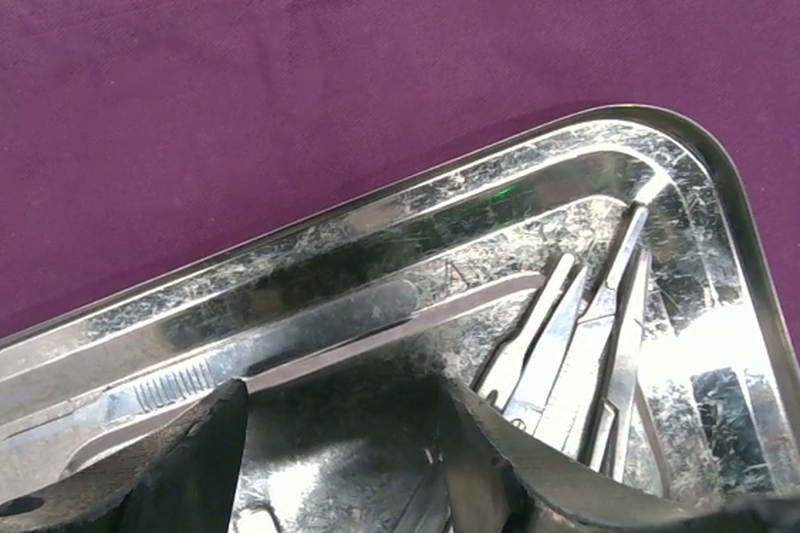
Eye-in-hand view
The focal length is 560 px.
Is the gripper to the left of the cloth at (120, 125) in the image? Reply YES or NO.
NO

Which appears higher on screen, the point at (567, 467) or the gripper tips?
the gripper tips

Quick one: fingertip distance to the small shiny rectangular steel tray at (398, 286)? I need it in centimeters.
3.1

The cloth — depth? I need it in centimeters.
14.6

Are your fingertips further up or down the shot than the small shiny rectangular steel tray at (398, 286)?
down

